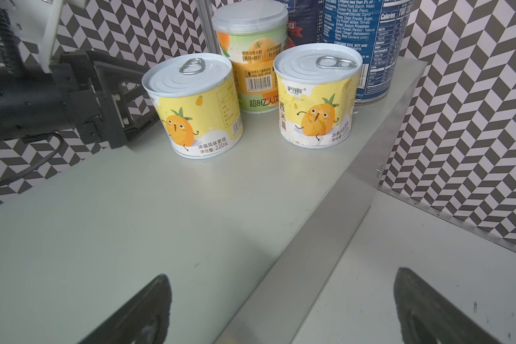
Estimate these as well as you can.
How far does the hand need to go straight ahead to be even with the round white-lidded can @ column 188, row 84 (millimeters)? 128
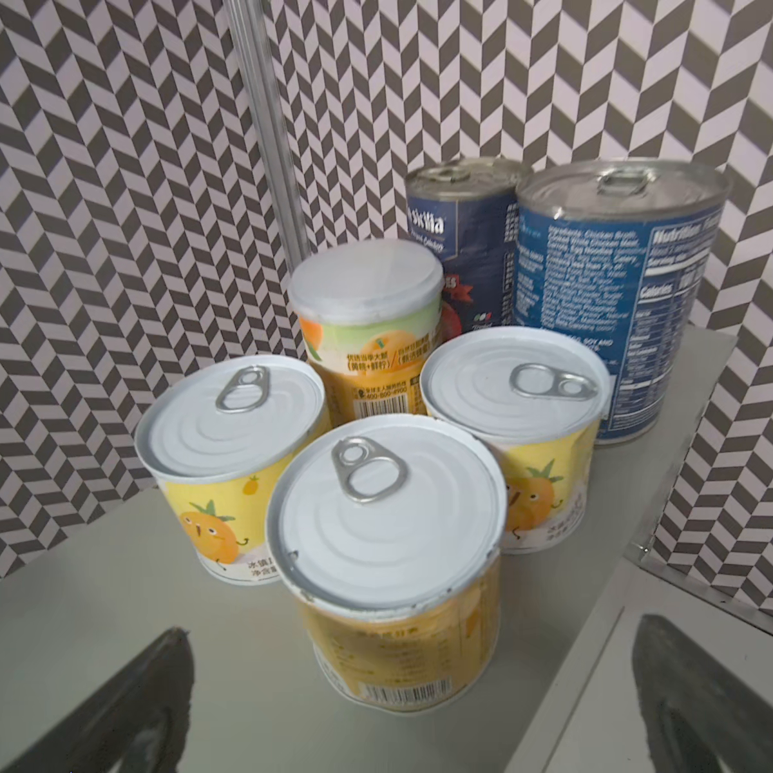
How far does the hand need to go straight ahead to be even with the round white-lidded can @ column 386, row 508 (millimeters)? 47
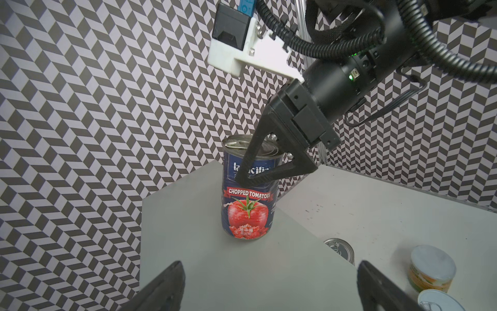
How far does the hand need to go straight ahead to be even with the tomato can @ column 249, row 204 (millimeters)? 118
